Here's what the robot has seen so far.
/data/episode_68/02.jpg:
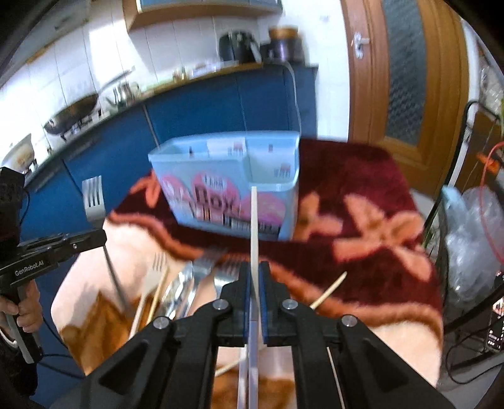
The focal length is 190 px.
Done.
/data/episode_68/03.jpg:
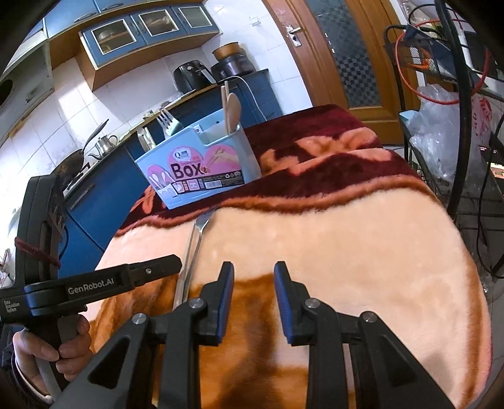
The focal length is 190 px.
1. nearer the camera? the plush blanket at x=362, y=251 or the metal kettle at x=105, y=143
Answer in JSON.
{"answer": "plush blanket"}
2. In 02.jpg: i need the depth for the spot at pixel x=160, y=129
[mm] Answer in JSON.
{"answer_mm": 664}
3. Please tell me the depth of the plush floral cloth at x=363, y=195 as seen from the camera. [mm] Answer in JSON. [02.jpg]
{"answer_mm": 269}
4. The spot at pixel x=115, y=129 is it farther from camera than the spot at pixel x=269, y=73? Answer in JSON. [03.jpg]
{"answer": false}
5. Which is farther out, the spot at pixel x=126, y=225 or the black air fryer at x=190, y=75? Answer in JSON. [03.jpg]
{"answer": "black air fryer at x=190, y=75"}
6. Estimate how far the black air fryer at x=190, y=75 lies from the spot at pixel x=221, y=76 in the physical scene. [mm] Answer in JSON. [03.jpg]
{"answer_mm": 302}
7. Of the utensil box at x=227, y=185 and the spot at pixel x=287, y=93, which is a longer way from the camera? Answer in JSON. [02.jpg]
{"answer": "spot at pixel x=287, y=93"}
